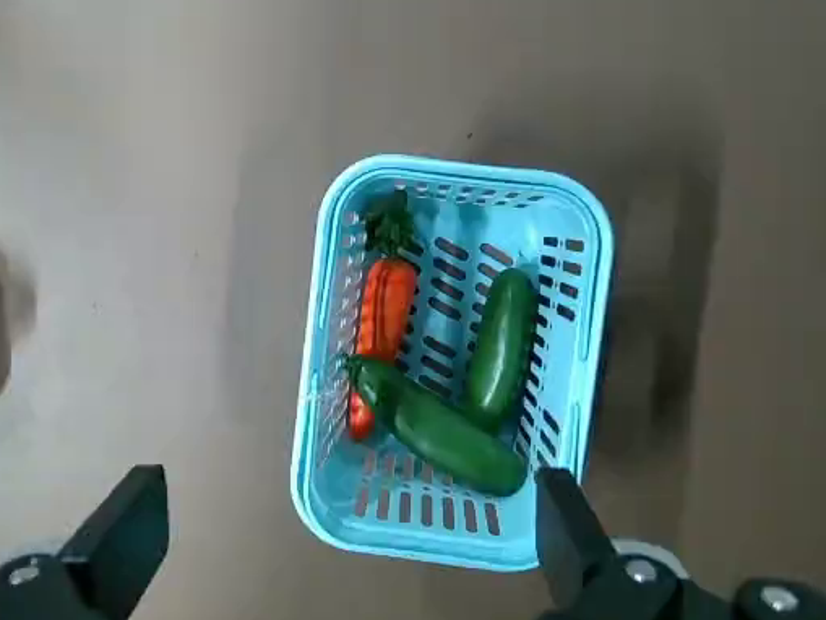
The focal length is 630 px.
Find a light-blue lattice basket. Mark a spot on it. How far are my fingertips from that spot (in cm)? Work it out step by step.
Where the fingertips would meet: pixel (355, 473), depth ≈ 15.6 cm
Light-blue lattice basket: pixel (330, 398), depth ≈ 48.7 cm
Forward = object depth - fingertip depth = 48.7 - 15.6 = 33.1 cm
Right of the fingertips ≈ -3.8 cm
Down from the fingertips ≈ 5.8 cm
Distance = √(forward² + right² + down²) = √(33.1² + (-3.8)² + 5.8²) = 33.8 cm
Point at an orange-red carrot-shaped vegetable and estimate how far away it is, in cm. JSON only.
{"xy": [385, 309], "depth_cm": 54.0}
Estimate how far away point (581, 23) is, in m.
0.560
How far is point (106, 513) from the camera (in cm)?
11.7
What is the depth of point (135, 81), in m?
0.582
